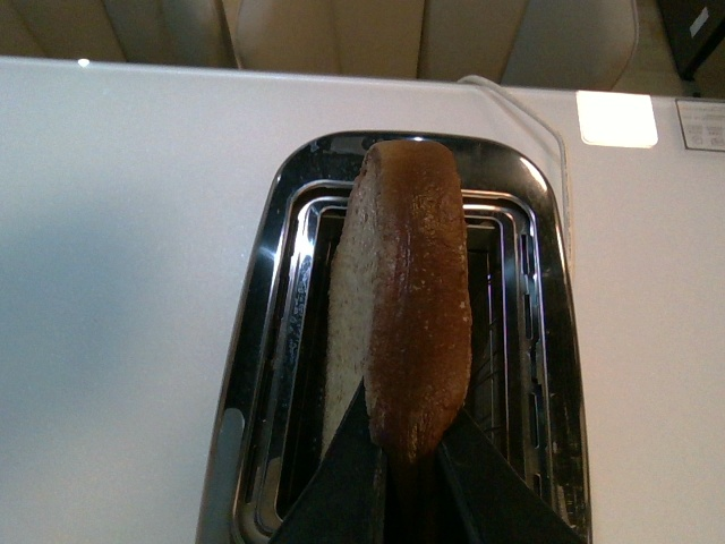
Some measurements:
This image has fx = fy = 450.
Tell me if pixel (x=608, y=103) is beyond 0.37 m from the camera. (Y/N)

Y

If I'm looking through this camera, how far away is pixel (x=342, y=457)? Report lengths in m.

0.069 m

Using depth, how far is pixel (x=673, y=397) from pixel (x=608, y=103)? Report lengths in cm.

32.6 cm

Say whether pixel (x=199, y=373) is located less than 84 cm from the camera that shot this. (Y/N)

Y

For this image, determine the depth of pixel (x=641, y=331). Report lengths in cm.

39.6 cm

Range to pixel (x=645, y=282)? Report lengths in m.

0.415 m

